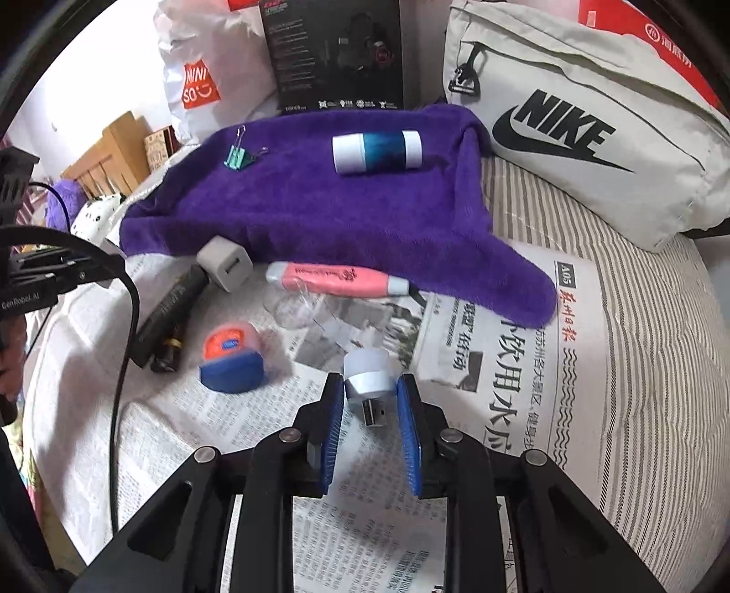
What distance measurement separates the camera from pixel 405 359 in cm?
14.2

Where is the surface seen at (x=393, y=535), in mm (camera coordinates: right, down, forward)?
(9, 94, 89)

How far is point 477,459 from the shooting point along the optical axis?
0.07 metres

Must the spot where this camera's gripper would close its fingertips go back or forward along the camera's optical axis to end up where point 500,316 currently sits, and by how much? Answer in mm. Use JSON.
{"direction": "forward", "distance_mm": 19}

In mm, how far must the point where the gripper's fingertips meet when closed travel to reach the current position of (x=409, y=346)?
31

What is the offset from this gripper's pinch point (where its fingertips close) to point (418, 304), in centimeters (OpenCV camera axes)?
(2.6, -4.0, 3.0)

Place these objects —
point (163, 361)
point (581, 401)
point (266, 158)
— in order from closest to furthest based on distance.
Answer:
point (581, 401) → point (163, 361) → point (266, 158)

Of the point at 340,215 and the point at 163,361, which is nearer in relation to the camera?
the point at 163,361

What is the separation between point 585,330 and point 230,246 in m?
0.23

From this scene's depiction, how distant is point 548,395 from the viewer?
119 mm

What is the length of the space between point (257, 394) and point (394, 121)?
290 millimetres

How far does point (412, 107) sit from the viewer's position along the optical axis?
351mm

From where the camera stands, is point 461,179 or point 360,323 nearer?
point 360,323

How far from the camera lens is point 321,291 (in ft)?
0.55

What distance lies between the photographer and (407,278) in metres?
0.16

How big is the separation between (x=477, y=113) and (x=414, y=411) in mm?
288

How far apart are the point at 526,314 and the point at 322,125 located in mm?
295

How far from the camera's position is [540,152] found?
0.20 meters

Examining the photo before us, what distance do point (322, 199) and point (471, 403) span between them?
187mm

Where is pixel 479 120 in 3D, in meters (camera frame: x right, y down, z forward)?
(0.108, -0.189, 0.219)

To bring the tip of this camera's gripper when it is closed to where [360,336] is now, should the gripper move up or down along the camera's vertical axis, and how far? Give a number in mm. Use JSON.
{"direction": "up", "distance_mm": 22}

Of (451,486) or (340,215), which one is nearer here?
(451,486)

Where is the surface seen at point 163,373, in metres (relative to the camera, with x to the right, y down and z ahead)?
(-0.136, 0.041, 0.143)

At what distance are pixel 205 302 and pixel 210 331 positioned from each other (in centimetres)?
2.7

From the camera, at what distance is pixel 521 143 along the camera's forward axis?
0.689 feet

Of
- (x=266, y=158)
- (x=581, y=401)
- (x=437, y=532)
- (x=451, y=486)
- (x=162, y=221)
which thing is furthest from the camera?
(x=266, y=158)

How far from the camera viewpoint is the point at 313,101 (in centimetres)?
34.8
